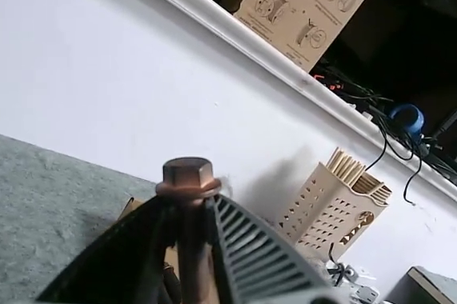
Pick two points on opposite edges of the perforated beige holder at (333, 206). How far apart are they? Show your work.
Real span ≈ 12.3 cm
Edge pixels: (302, 186), (362, 232)
Span in the image = √((362 - 302)² + (232 - 186)²) = 76 px
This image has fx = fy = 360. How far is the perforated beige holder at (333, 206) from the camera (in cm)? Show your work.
Depth = focal length · real span / span in the image = 360 · 12.3 / 76 = 58.3 cm
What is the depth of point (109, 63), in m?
0.442
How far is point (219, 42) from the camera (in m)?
0.489
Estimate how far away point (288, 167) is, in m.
0.663
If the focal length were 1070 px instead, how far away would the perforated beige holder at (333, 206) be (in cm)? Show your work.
Depth = focal length · real span / span in the image = 1070 · 12.3 / 76 = 173.2 cm
